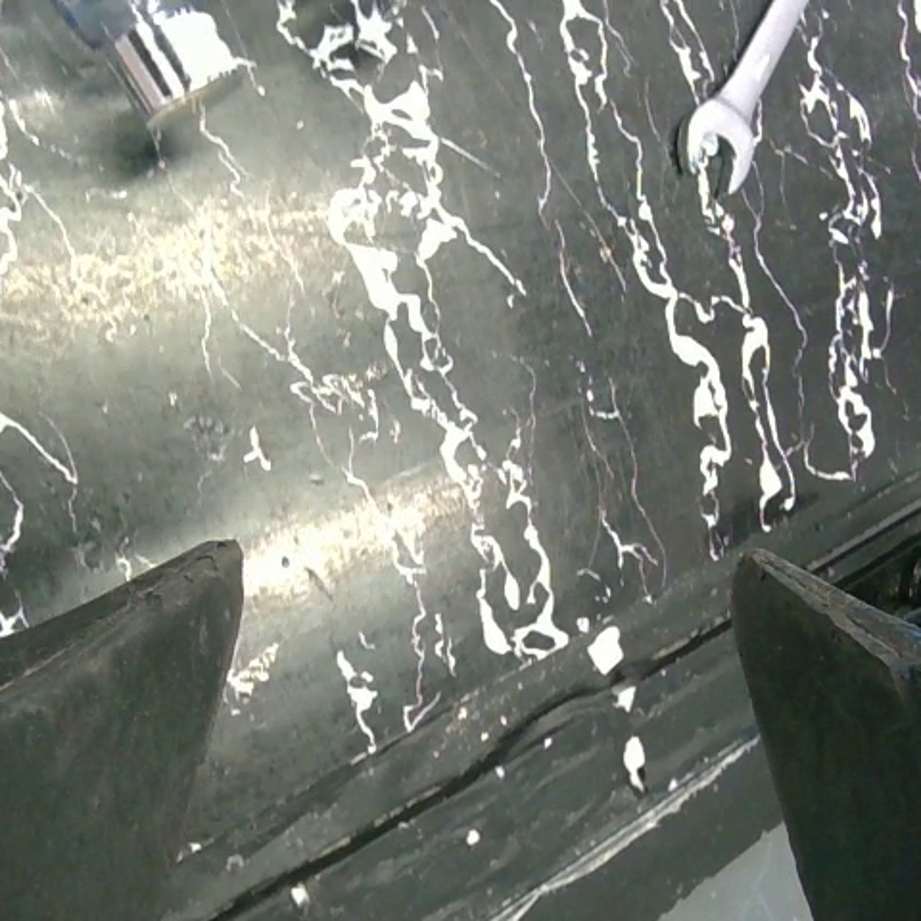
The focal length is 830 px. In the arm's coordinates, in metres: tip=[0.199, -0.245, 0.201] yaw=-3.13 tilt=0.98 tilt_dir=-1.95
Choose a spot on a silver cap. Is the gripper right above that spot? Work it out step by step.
Silver cap: at (169, 56)
Spot straight below the gripper: (247, 514)
Offset right in the image ≈ -0.037 m
Offset up in the image ≈ 0.135 m
Image right, in the arm's axes = (cos(yaw), sin(yaw)) = (cos(-3.13), sin(-3.13)) = (-1.000, -0.012)
Image up, in the arm's axes = (-sin(yaw), cos(yaw)) = (0.012, -1.000)
Move = offset right * image right + offset up * image up = -0.037 * (-1.000, -0.012) + 0.135 * (0.012, -1.000) = (0.039, -0.135) m
New position = tip + move = (0.199, -0.245) + (0.039, -0.135) = (0.238, -0.380) m
Length of the move = sqrt(0.039^2 + (-0.135)^2) = 0.141 m
Lined up (within 0.02 m)? 0.141 >= 0.02, so no
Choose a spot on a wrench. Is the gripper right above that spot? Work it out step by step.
Wrench: at (718, 123)
Spot straight below the gripper: (247, 514)
Offset right in the image ≈ 0.221 m
Offset up in the image ≈ 0.185 m
Image right, in the arm's axes = (cos(yaw), sin(yaw)) = (cos(-3.13), sin(-3.13)) = (-1.000, -0.012)
Image up, in the arm's axes = (-sin(yaw), cos(yaw)) = (0.012, -1.000)
Move = offset right * image right + offset up * image up = 0.221 * (-1.000, -0.012) + 0.185 * (0.012, -1.000) = (-0.219, -0.188) m
New position = tip + move = (0.199, -0.245) + (-0.219, -0.188) = (-0.020, -0.433) m
Length of the move = sqrt((-0.219)^2 + (-0.188)^2) = 0.289 m
Lined up (within 0.02 m)? 0.289 >= 0.02, so no
